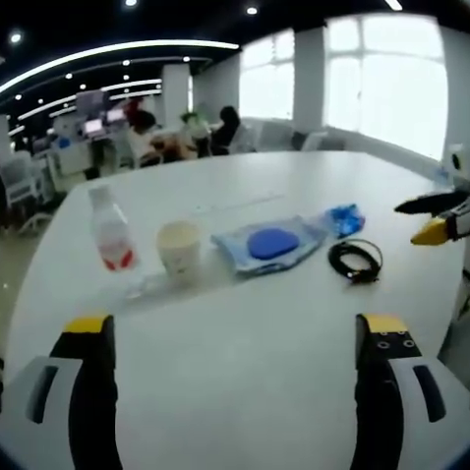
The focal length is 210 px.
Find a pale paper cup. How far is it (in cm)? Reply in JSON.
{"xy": [179, 248], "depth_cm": 27.1}
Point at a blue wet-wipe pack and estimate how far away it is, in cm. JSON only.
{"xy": [272, 243], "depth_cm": 39.2}
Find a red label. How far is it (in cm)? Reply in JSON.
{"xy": [118, 258], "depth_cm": 23.8}
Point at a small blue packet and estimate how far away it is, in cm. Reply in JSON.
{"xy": [345, 217], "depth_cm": 46.6}
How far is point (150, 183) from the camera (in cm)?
73.7
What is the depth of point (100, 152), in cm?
299.5
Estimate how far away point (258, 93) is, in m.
3.497
